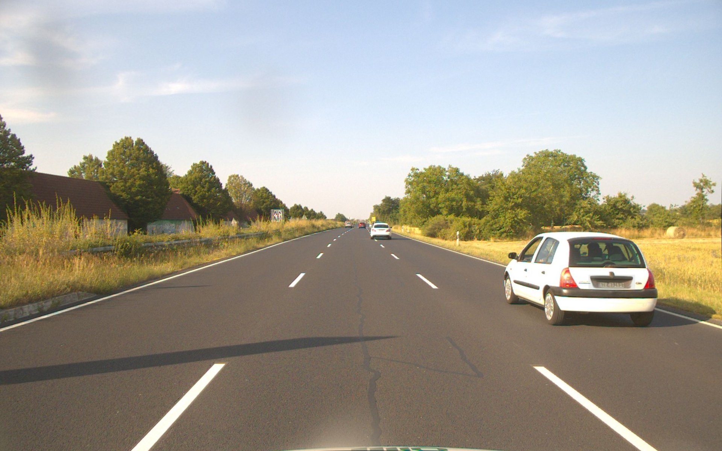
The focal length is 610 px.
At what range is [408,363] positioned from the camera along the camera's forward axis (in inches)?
268

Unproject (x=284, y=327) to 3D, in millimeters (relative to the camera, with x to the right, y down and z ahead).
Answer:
(-1217, 1495, 9009)

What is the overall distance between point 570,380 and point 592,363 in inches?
35.8

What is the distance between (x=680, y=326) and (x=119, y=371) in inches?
291

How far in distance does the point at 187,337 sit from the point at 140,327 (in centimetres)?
113

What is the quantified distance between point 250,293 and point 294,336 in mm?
5231

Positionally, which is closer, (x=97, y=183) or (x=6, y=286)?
(x=6, y=286)

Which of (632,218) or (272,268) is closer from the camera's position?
(272,268)

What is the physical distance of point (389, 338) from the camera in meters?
8.31

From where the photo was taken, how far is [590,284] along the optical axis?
8271 mm

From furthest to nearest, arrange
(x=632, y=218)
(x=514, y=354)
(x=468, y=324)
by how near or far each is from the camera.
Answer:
(x=632, y=218), (x=468, y=324), (x=514, y=354)

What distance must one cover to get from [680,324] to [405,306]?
15.2 ft

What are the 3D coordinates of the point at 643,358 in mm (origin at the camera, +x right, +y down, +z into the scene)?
(3229, 1520, 7075)

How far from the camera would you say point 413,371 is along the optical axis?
6413mm

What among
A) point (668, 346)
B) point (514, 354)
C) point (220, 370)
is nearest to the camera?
point (220, 370)

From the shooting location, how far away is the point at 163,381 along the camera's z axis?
5914 millimetres

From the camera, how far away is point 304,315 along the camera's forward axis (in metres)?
10.1

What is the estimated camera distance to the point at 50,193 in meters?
56.2

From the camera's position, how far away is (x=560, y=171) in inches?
2786

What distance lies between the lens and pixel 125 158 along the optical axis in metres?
71.8

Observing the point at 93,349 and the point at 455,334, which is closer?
the point at 93,349

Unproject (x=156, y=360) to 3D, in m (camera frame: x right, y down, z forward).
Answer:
(-2.36, 1.49, 6.82)

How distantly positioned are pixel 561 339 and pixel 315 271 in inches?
450
